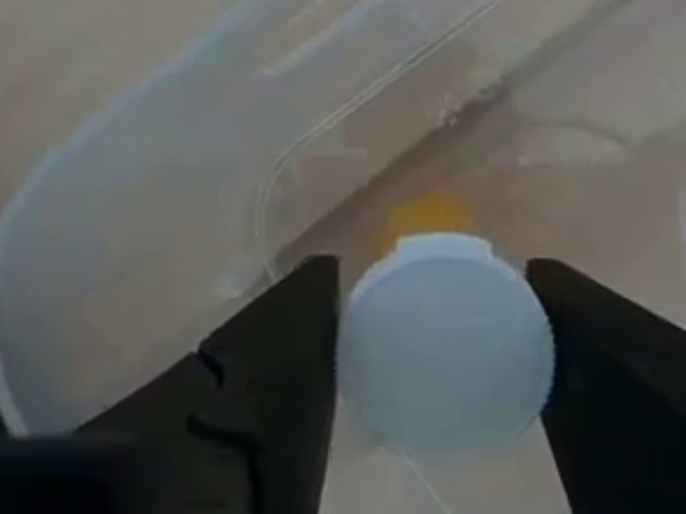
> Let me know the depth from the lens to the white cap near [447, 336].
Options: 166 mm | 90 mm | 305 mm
90 mm
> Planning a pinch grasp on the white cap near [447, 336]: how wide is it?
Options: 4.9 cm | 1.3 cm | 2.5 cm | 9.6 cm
2.5 cm
